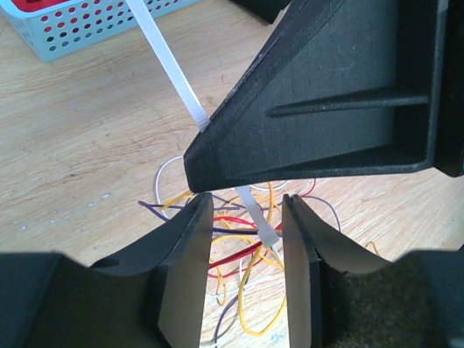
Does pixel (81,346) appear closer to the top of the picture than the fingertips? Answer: no
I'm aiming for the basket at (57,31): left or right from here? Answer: left
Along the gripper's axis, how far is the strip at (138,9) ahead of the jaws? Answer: about 2.1 centimetres
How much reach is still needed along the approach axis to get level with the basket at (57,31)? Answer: about 27.0 centimetres
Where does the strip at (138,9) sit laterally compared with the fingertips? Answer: left 2.6 centimetres
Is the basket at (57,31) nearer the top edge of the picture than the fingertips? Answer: yes
